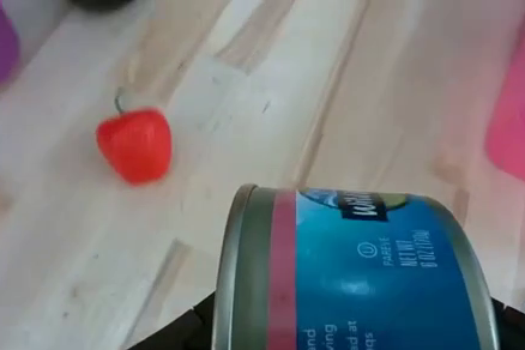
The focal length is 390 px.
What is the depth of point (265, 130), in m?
0.264
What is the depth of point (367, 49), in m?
0.308
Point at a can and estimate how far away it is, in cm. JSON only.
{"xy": [355, 345], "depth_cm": 5.4}
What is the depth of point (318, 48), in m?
0.297
